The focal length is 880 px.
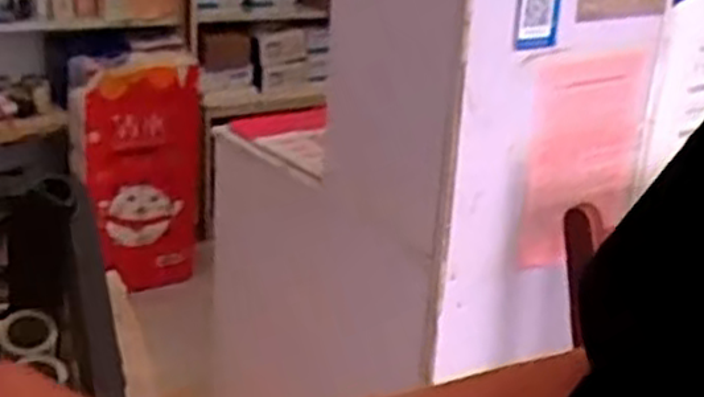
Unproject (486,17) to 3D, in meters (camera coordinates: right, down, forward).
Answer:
(0.148, -0.198, 0.954)

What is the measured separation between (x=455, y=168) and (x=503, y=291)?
24.3cm

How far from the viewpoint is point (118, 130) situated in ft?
9.313

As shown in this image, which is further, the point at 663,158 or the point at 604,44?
the point at 663,158

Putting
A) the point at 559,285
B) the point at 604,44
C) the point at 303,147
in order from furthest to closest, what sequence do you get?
the point at 303,147, the point at 559,285, the point at 604,44

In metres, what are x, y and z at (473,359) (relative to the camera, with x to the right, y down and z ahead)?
(0.164, 0.216, 1.182)

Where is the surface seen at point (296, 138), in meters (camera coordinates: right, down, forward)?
(-0.093, -0.102, 1.492)

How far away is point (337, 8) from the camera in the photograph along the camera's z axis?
1.225m

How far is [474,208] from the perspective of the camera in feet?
3.536

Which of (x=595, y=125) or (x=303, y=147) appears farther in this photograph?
(x=303, y=147)

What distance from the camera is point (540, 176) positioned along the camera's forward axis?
1141mm

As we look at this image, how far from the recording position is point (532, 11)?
1.010m

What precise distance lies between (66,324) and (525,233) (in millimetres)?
747

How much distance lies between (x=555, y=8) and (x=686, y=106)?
36.1cm

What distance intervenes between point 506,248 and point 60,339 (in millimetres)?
721

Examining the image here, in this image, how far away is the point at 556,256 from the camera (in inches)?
48.37

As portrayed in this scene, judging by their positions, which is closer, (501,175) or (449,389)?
(449,389)

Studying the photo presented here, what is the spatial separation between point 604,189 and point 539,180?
0.142 metres

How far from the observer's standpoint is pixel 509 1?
97.4 cm

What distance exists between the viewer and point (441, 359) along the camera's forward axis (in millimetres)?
1144

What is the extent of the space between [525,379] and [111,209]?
2536 mm

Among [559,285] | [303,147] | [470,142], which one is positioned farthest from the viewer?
[303,147]

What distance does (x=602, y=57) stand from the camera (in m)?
1.131
